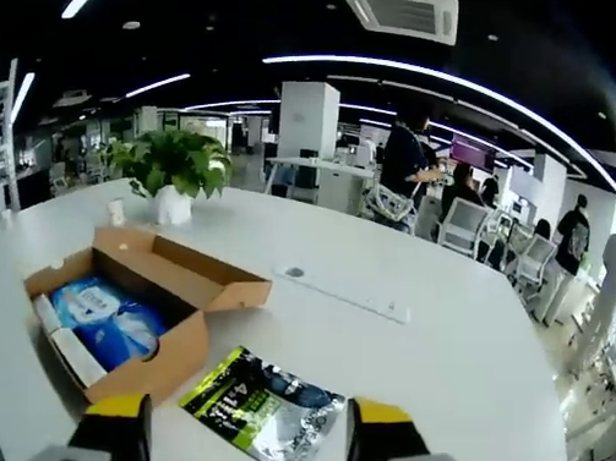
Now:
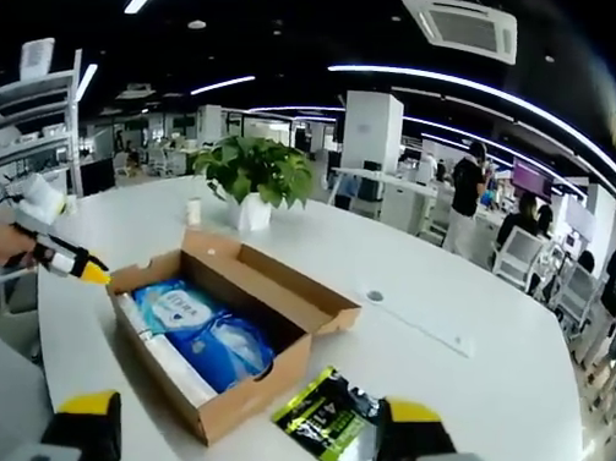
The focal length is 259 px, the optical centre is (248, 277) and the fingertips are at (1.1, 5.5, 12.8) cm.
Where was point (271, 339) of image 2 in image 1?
[170, 322]
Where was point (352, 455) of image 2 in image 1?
[269, 437]
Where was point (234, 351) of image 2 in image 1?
[130, 336]
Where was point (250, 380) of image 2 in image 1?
[138, 361]
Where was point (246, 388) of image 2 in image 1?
[135, 368]
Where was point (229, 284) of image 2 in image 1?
[133, 274]
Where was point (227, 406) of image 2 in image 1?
[118, 388]
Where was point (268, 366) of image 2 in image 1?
[156, 345]
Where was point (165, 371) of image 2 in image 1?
[69, 362]
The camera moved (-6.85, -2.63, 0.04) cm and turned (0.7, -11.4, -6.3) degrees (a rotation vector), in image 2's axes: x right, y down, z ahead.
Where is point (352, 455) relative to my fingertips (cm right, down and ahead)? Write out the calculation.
Match in image 1: (269, 437)
Lens distortion: too large to triangulate
Estimated depth ≈ 22.1 cm
Right of the camera ≈ 11.6 cm
Down from the camera ≈ 19.9 cm
Offset = (right, down, depth) - fingertips = (11.6, 19.9, 22.1) - (1.1, 5.5, 12.8) = (10.5, 14.4, 9.3) cm
Would the fingertips close on that exact spot? no
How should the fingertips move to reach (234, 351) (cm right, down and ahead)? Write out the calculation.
Match in image 1: (130, 336)
Lens distortion: too large to triangulate
Estimated depth ≈ 28.3 cm
Right of the camera ≈ -1.6 cm
Down from the camera ≈ 8.3 cm
Offset = (right, down, depth) - fingertips = (-1.6, 8.3, 28.3) - (1.1, 5.5, 12.8) = (-2.7, 2.8, 15.5) cm
Would the fingertips close on that exact spot? no
